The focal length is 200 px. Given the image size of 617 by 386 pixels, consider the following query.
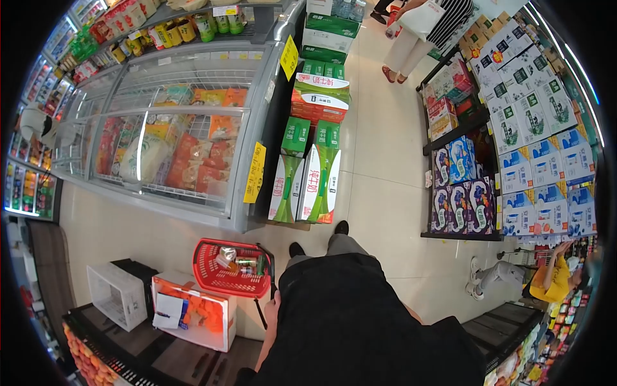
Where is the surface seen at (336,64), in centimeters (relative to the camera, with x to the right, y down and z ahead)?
(16.7, -76.6, 95.1)

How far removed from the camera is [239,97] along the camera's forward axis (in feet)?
3.04

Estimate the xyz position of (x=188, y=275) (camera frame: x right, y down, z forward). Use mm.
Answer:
(-954, 635, 1279)

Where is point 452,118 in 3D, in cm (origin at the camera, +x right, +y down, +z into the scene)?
(121.6, -65.6, 123.3)

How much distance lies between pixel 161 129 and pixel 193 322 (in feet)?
4.46

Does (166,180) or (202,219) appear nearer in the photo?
(202,219)

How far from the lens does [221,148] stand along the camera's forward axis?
90.8cm

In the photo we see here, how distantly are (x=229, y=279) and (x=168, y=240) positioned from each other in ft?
2.33

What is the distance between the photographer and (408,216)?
150.7 cm

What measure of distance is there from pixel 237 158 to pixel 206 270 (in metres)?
0.86

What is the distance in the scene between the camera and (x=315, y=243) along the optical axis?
137.7 centimetres

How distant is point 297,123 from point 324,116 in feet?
0.47

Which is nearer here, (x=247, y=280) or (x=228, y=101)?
(x=228, y=101)

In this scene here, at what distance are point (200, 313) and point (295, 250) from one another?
93.5 cm

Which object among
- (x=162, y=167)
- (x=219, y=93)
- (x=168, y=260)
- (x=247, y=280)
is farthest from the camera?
(x=168, y=260)

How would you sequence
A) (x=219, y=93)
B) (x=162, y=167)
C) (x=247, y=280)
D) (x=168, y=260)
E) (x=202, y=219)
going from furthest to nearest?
(x=168, y=260)
(x=247, y=280)
(x=219, y=93)
(x=162, y=167)
(x=202, y=219)

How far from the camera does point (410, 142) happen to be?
1.56 meters

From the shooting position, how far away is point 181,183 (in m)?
0.85

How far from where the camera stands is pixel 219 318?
3.702 ft

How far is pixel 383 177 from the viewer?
149.1 centimetres

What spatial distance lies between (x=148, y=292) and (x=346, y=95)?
1883 millimetres

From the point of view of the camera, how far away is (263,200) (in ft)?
3.57

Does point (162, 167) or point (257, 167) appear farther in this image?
point (162, 167)
